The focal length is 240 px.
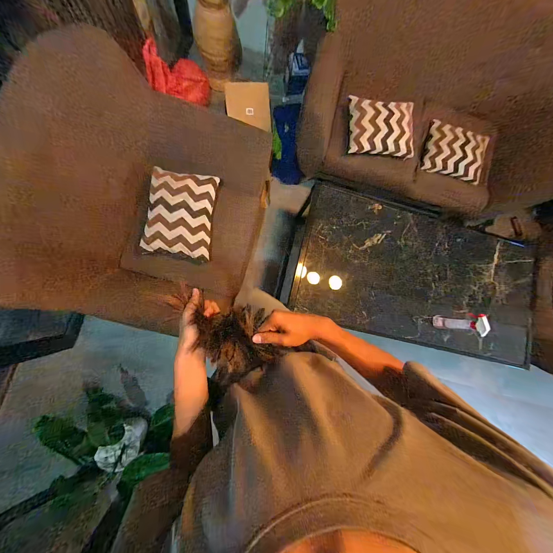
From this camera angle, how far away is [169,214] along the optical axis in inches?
36.25

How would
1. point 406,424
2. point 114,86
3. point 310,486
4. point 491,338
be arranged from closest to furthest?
point 310,486, point 406,424, point 114,86, point 491,338

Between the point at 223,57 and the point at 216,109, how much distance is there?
257 millimetres

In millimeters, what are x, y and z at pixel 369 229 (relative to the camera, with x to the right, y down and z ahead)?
(445, -226, 1135)

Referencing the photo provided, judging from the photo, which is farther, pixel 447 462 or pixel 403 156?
pixel 403 156

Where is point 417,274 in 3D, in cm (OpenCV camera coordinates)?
(67.4, -0.8, 113.3)

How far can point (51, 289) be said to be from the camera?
704mm

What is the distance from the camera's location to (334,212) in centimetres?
114.3

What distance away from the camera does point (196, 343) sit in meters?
0.453

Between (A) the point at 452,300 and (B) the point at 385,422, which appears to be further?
(A) the point at 452,300

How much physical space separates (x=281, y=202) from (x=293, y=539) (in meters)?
1.583

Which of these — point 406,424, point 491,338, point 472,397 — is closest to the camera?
point 406,424

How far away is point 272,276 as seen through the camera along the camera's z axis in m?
1.512

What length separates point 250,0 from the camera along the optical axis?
1269mm

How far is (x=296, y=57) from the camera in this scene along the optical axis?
144.1 cm

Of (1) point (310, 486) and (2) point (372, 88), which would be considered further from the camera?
(2) point (372, 88)

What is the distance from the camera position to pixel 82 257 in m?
0.794

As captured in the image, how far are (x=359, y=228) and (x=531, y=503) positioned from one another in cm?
105.3

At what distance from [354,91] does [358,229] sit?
650mm

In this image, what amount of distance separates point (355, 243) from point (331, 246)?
0.379 feet

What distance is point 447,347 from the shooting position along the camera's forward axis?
43.21 inches

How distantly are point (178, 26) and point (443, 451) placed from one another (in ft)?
7.341

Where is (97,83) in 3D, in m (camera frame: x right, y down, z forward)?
(-0.554, -0.596, 0.732)
